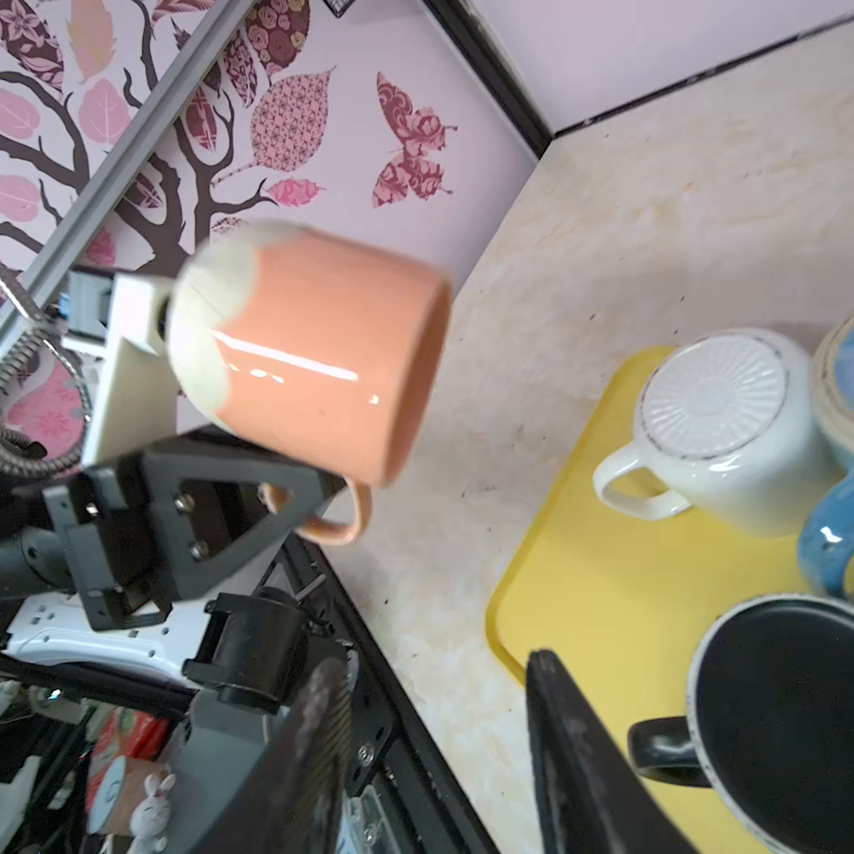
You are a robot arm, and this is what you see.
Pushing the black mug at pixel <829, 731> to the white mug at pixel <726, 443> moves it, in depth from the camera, farther
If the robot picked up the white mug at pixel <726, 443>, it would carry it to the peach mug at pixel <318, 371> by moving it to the left in the frame.
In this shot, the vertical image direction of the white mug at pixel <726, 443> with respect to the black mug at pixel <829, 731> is up.
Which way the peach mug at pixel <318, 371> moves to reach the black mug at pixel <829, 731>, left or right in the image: right.
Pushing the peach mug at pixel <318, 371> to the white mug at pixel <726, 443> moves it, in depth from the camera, farther
